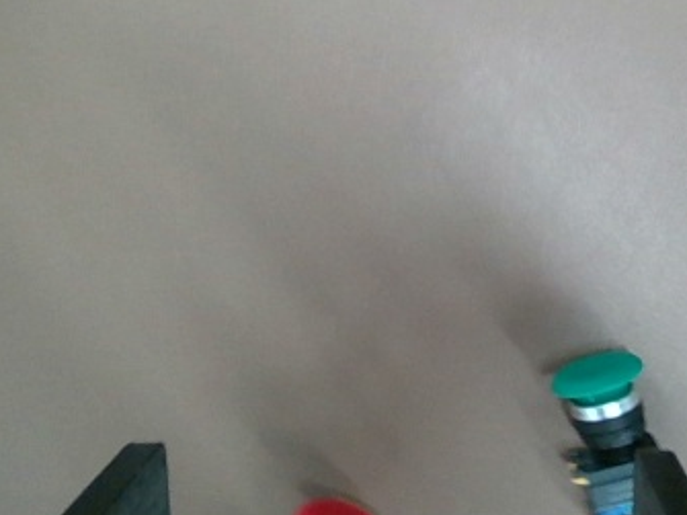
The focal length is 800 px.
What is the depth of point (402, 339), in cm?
34.9
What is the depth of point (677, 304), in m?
0.34
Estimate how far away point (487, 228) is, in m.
0.35
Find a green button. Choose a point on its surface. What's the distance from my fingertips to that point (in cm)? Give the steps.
Where the fingertips would meet: pixel (408, 468), depth ≈ 16.4 cm
Green button: pixel (593, 380), depth ≈ 31.5 cm
Ahead = object depth - fingertip depth = 31.5 - 16.4 = 15.1 cm
Right of the fingertips ≈ 6.4 cm
Down from the fingertips ≈ 2.0 cm
Distance = √(ahead² + right² + down²) = √(15.1² + 6.4² + 2.0²) = 16.5 cm
